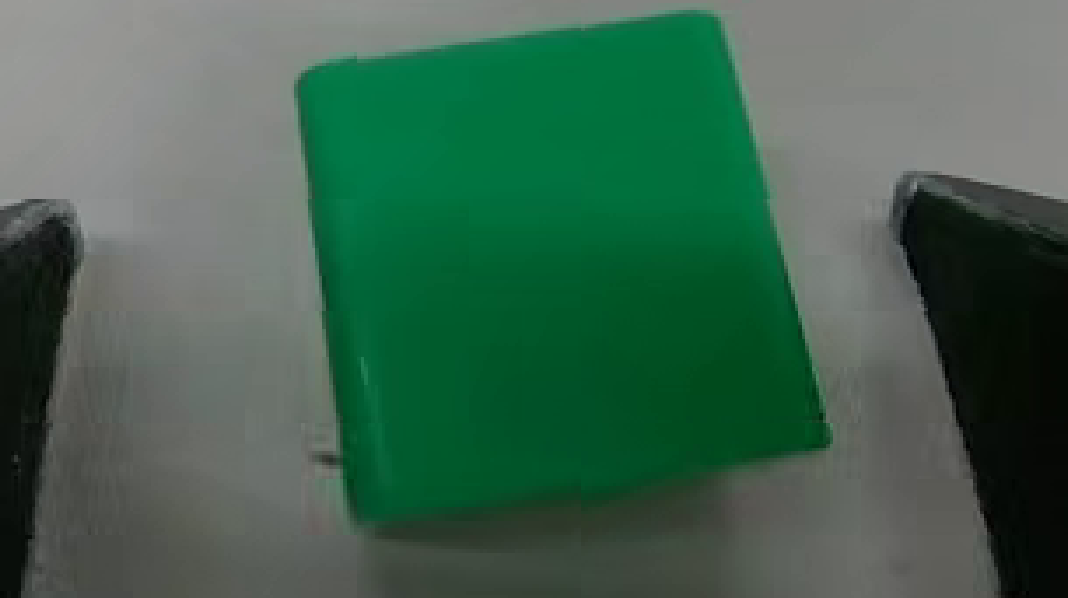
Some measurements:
**Question:** From this photo, how wide is the green block seen at <562, 319>?
**Answer:** 2.9 cm

**Question:** Say the depth of the green block seen at <562, 319>.
**Answer:** Maybe 8.7 cm.

